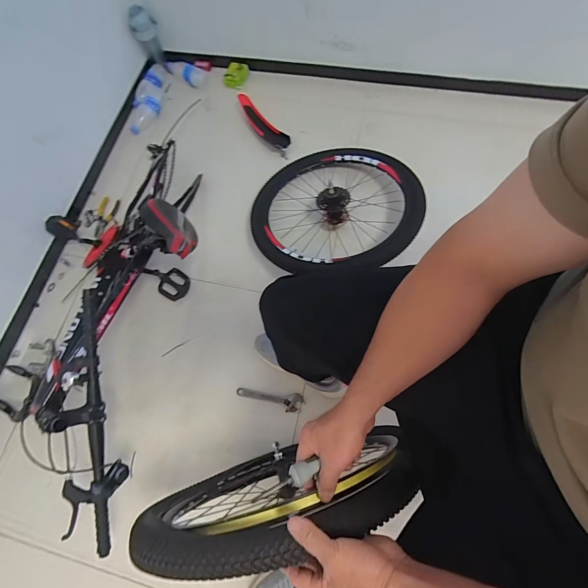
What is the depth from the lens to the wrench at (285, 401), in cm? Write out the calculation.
Edge pixels: (237, 394), (304, 401)
Actual span parallel to the image plane ≈ 18.8 cm
Apparent span = √((304 − 237)² + (401 − 394)²) = 67 px
Focal length ≈ 340 px
Depth = focal length × actual span ÷ apparent span = 340 × 18.8 ÷ 67 = 95.4 cm
